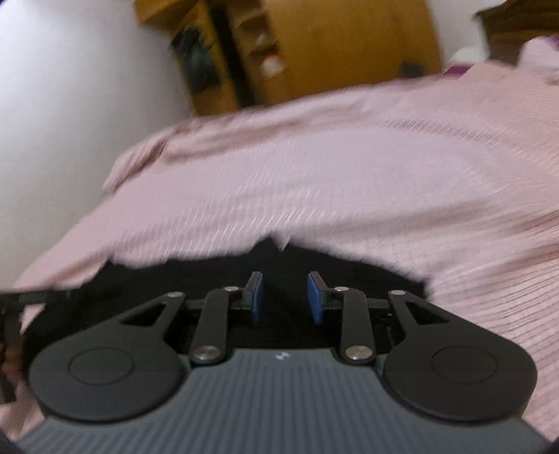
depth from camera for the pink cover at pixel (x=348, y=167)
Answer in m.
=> Looking through the camera, the pink cover at pixel (x=348, y=167) is about 0.394 metres away.
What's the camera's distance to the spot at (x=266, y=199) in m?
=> From where the picture was taken, the spot at (x=266, y=199) is about 0.374 metres away.
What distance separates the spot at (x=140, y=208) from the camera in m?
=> The estimated depth of the spot at (x=140, y=208) from the camera is 0.560 metres.
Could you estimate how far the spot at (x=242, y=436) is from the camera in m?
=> The spot at (x=242, y=436) is at a depth of 0.033 metres.
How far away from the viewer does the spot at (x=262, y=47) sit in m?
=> Relative to the camera, the spot at (x=262, y=47) sits at a depth of 2.479 metres.
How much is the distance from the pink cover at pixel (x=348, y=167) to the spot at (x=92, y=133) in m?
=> The actual distance between the pink cover at pixel (x=348, y=167) and the spot at (x=92, y=133) is close to 2.237 metres.
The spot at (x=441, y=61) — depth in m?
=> By my estimate, the spot at (x=441, y=61) is 1.939 metres from the camera.
